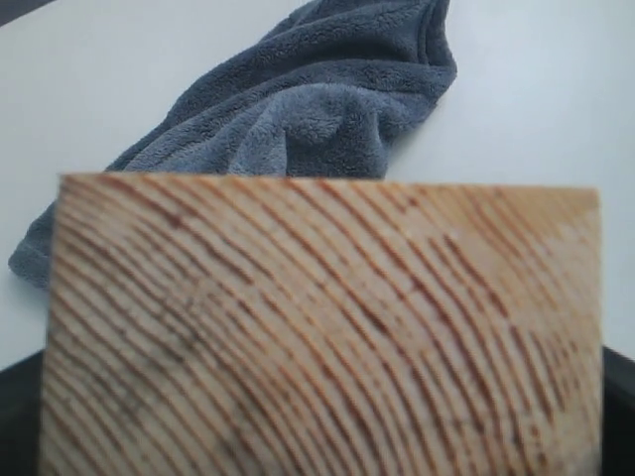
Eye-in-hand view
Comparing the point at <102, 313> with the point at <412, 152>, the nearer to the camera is the point at <102, 313>.
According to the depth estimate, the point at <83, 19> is 0.394 m from the camera.
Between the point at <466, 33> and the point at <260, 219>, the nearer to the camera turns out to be the point at <260, 219>.
